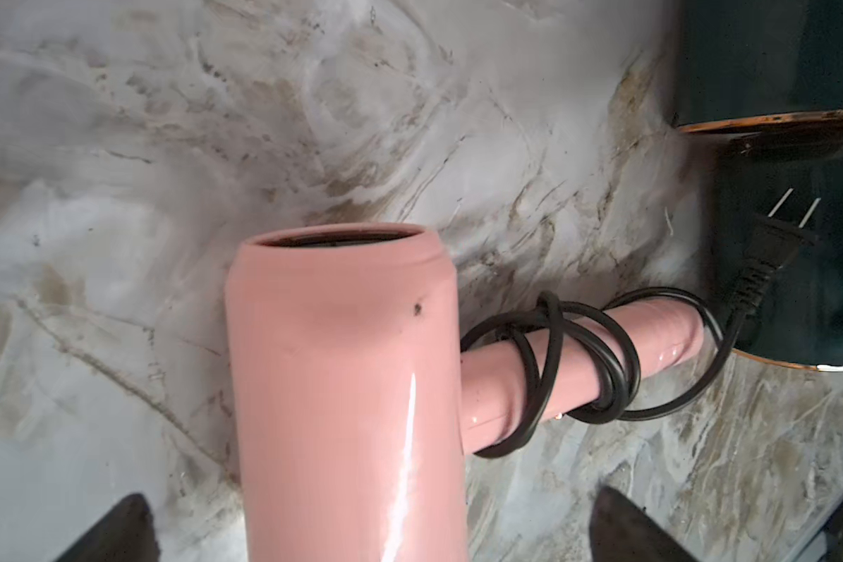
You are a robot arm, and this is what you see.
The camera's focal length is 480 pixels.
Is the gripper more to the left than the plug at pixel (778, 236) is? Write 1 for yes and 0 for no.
1
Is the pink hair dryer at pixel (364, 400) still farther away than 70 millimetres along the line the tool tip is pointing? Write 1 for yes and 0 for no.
0
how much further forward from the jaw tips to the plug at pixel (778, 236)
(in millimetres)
About 148 millimetres along the axis.
